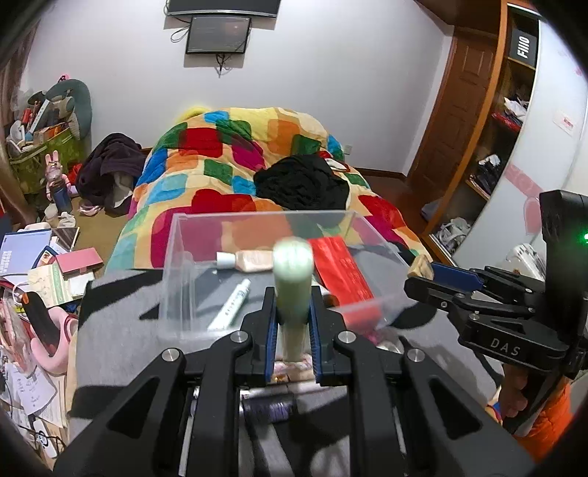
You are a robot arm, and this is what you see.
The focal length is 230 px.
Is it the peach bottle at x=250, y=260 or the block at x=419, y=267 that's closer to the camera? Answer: the block
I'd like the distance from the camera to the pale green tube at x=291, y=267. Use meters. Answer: 0.084 meters
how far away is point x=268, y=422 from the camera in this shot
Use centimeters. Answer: 14.5 centimeters
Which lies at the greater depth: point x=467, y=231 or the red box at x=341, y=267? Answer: point x=467, y=231
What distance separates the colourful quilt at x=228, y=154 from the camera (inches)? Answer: 27.9 inches
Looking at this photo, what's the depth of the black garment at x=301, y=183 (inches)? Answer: 27.8 inches
